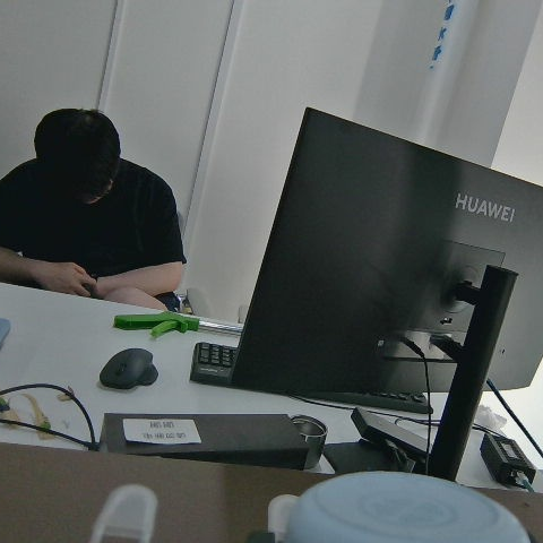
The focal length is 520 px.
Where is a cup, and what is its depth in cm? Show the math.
Location: (312, 429)
Opposite edges: (306, 415), (318, 459)
Span in pixels = sqrt((318 - 306)^2 + (459 - 415)^2) = 46 px
True span ≈ 6.1 cm
Depth = focal length * true span / span in pixels = 520 * 6.1 / 46 = 69.0 cm
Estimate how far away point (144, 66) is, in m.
2.094
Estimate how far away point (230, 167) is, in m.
2.272
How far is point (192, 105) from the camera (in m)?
2.174
